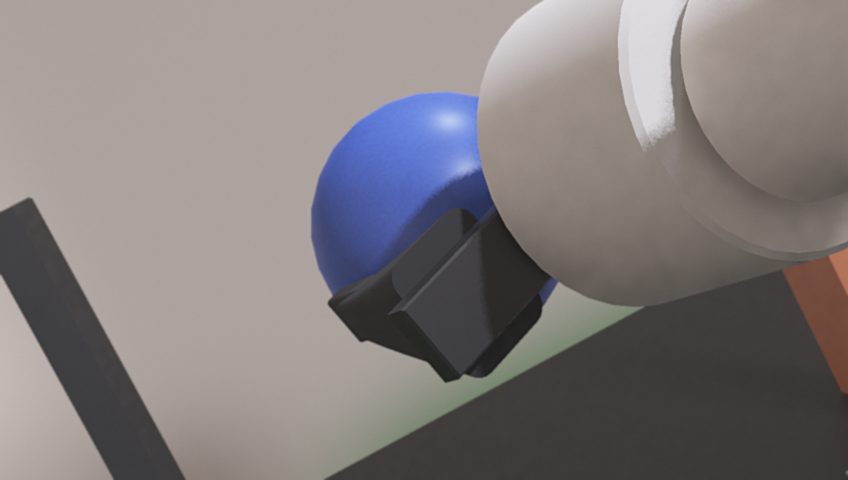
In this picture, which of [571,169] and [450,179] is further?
[450,179]

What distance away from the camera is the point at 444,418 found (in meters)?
4.891

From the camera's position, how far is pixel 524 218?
0.305m

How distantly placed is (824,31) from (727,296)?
14.616 ft

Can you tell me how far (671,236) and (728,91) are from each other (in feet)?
0.092

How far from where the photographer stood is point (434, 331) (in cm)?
30.1

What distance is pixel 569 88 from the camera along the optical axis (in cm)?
28.5

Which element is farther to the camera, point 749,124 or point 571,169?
point 571,169

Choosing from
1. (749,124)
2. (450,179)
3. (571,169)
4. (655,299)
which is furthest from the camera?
(450,179)

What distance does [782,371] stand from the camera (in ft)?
12.416

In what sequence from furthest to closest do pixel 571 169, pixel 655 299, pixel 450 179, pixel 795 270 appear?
pixel 795 270 > pixel 450 179 > pixel 655 299 > pixel 571 169

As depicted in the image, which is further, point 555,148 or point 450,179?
point 450,179

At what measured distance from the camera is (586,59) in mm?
281

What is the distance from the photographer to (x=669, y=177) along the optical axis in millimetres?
272

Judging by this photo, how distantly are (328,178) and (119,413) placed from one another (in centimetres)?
188.4

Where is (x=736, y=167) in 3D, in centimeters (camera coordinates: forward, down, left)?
(27.3, -1.1, -4.8)

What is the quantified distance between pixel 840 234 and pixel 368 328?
0.330 feet

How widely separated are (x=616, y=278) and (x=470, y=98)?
85 millimetres

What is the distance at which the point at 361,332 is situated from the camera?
1.172ft

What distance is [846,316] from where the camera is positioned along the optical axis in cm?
317.7

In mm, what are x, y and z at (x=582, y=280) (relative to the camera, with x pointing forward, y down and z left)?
(308, 7, -28)

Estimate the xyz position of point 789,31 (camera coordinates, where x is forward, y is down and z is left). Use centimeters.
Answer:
(25.1, -3.0, -5.2)

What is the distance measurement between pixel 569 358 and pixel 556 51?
457.9 centimetres
